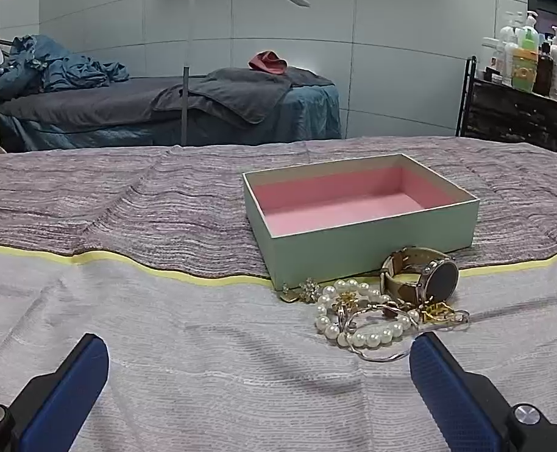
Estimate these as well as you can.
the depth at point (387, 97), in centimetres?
Roughly 147.2 centimetres from the viewpoint.
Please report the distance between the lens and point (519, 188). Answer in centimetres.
Around 44.0 centimetres.
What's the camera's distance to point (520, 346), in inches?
I'd say 8.0 inches.
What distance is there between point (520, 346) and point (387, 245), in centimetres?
Just about 13.7 centimetres.
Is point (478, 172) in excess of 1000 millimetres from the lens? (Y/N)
N.
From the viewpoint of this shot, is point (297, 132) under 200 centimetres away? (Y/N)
Y.
